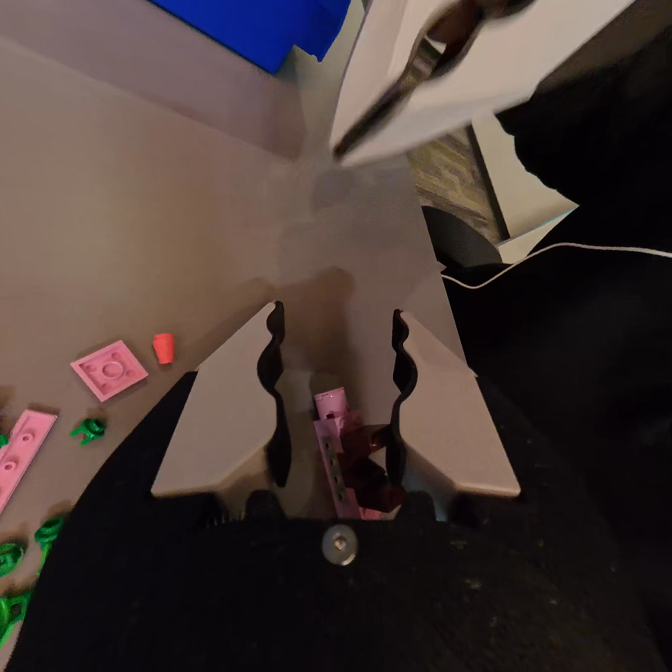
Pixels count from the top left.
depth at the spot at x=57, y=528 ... 3.5 inches
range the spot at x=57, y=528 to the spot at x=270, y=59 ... 10.3 inches
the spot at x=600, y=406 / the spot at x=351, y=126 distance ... 10.0 inches
